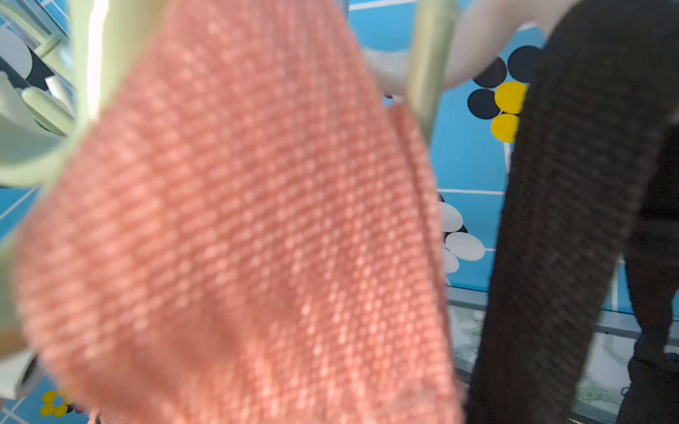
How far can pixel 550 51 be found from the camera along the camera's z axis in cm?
5.7

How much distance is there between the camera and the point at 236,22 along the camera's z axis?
51mm

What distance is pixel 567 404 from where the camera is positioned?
0.206ft

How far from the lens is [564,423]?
0.064 m

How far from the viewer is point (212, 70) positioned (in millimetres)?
50

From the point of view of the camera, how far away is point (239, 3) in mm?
51

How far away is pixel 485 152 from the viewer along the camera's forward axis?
411mm

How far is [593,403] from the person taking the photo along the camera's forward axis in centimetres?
41.0

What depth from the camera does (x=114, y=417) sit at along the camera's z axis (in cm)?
6.3
